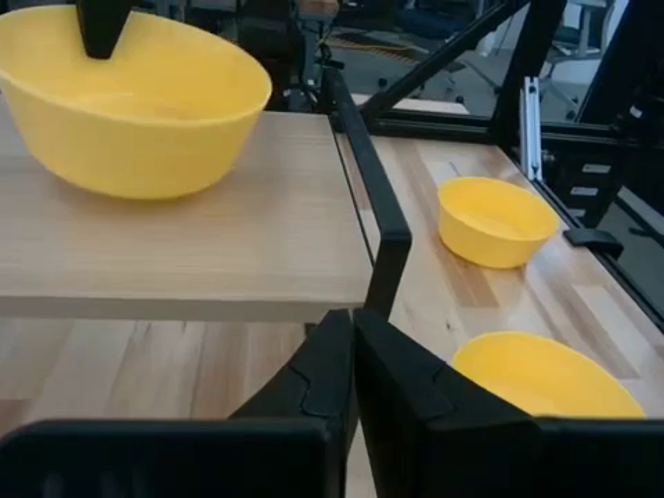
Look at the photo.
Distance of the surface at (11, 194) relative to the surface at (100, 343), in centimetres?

14.8 centimetres

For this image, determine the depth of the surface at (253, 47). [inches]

23.0 inches

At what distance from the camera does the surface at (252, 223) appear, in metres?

0.203 metres

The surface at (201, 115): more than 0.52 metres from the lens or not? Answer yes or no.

No

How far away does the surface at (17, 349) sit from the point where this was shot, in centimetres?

30.3 centimetres

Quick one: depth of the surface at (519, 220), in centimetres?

48.4 centimetres

